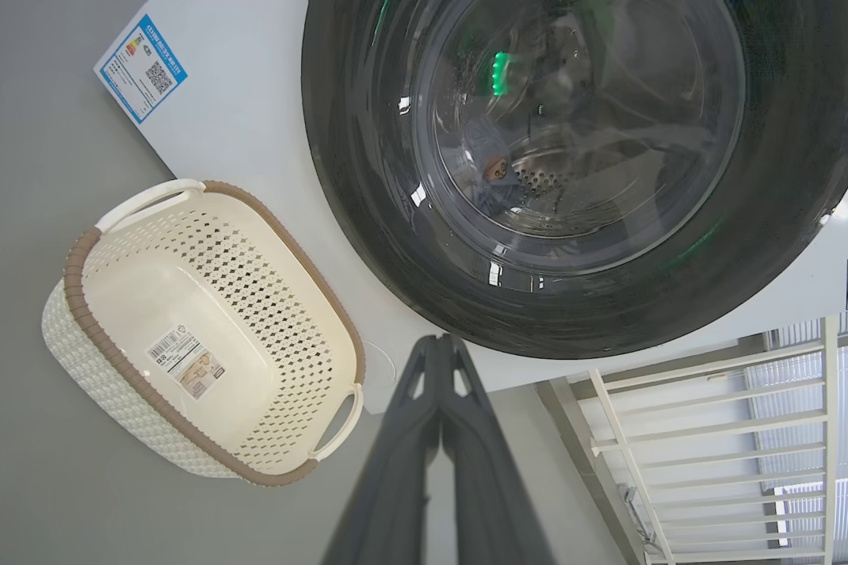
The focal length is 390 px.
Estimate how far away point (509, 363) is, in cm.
50.3
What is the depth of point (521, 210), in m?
0.42
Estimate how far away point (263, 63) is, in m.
0.37
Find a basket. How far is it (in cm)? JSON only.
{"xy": [199, 331], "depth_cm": 45.3}
